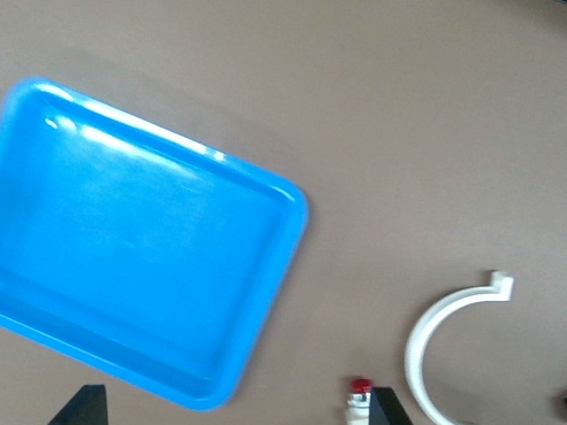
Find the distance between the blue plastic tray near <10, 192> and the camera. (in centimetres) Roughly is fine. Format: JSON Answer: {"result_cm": 48}
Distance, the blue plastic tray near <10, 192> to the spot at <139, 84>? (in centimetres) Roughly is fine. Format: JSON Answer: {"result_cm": 19}
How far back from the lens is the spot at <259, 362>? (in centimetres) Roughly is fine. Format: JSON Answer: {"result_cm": 49}
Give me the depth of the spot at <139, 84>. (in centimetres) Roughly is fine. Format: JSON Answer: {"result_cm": 48}
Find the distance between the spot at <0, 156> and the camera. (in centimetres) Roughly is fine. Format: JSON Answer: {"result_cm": 46}
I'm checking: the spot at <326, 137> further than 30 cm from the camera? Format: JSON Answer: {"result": true}
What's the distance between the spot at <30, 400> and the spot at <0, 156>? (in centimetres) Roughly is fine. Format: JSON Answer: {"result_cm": 28}
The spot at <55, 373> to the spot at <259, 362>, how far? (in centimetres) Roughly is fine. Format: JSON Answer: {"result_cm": 24}
